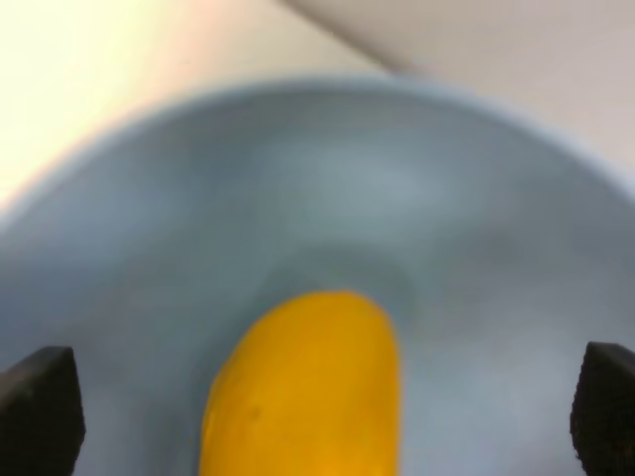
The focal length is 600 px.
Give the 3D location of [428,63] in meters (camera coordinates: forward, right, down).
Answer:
(0.206, 0.039, -0.061)

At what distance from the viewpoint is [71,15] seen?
9.73 inches

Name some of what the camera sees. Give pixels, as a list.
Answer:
- bowl (486, 207)
- orange fruit (303, 388)

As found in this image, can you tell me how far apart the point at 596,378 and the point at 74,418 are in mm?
100

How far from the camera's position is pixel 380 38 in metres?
0.210

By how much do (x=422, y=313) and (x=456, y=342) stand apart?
0.044 ft

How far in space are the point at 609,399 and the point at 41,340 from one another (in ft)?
0.475

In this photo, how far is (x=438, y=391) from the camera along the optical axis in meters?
0.180

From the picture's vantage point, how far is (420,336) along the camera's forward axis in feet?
0.604

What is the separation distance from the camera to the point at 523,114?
0.644 feet

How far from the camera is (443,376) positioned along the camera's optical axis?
0.180 metres

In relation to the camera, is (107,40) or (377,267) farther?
(107,40)

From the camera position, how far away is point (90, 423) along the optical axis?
182mm

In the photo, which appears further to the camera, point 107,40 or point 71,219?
point 107,40

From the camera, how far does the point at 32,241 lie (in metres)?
0.161

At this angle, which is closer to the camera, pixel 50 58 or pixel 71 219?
pixel 71 219

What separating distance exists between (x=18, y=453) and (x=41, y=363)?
0.016 meters

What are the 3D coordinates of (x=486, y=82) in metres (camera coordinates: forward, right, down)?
(0.196, 0.056, -0.052)
